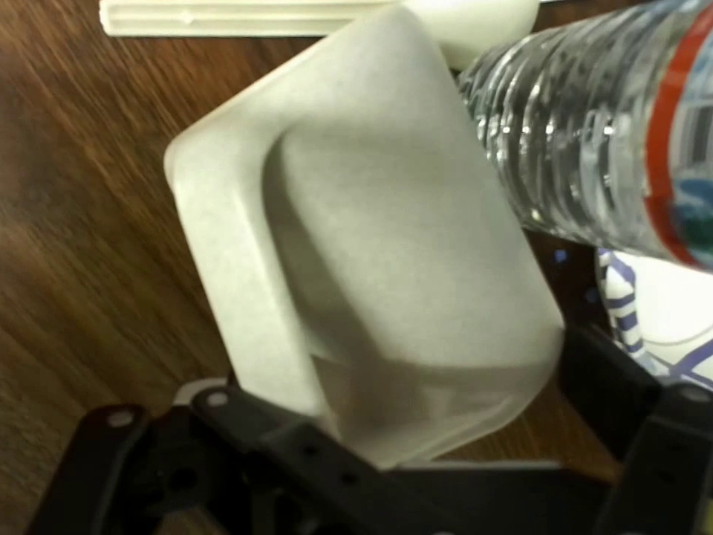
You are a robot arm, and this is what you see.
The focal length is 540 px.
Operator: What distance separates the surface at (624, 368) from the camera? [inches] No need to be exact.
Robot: 5in
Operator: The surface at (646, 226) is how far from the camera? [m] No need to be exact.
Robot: 0.13m
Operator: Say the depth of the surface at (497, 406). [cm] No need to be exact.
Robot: 15cm
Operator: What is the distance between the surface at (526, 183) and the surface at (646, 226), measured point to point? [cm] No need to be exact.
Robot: 4cm
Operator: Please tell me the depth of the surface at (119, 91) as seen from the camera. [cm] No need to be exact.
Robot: 17cm
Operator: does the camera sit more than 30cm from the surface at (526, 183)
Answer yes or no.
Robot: no
